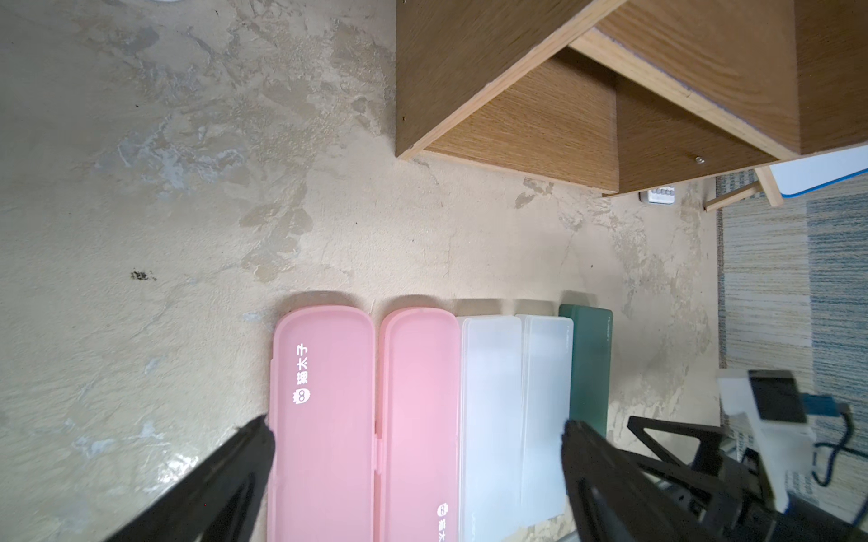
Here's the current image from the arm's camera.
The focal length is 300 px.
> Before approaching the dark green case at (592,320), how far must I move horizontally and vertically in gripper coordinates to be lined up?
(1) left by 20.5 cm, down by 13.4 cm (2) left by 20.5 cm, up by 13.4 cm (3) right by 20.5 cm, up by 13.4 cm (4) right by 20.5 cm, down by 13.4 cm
(4) right by 20.5 cm, down by 13.4 cm
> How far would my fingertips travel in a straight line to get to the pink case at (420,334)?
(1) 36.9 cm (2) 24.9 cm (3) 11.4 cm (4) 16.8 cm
(4) 16.8 cm
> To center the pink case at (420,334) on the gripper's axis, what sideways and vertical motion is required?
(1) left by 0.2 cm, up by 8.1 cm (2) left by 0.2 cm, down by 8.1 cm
(2) left by 0.2 cm, down by 8.1 cm
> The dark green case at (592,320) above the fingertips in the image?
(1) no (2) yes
(2) yes
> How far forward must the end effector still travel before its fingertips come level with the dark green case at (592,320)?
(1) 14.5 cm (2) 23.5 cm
(2) 23.5 cm
